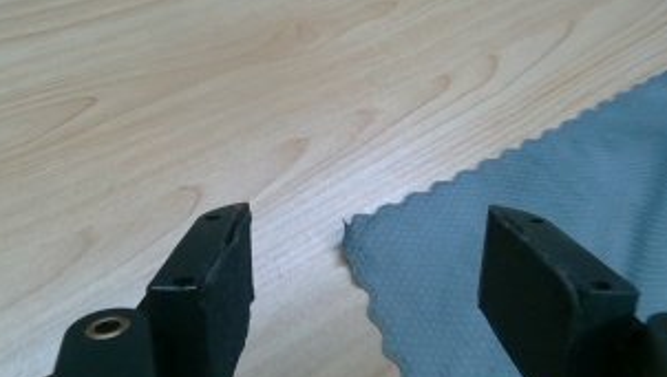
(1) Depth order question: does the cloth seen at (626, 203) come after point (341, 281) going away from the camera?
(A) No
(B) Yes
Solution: B
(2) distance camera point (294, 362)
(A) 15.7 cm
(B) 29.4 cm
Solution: A
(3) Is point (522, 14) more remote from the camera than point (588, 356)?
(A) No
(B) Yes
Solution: B
